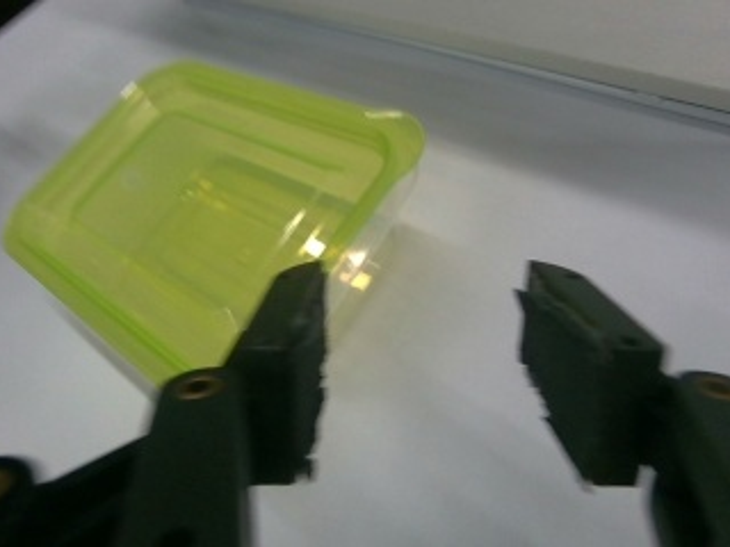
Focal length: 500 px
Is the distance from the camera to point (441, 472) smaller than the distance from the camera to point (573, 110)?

yes

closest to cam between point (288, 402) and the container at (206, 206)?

point (288, 402)

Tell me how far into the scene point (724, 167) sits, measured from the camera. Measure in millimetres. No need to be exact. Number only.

173

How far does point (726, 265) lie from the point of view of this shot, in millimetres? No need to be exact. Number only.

158

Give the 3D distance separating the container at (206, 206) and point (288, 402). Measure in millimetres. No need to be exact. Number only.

163

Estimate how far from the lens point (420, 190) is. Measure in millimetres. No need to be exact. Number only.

212

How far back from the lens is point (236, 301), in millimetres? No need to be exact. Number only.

195

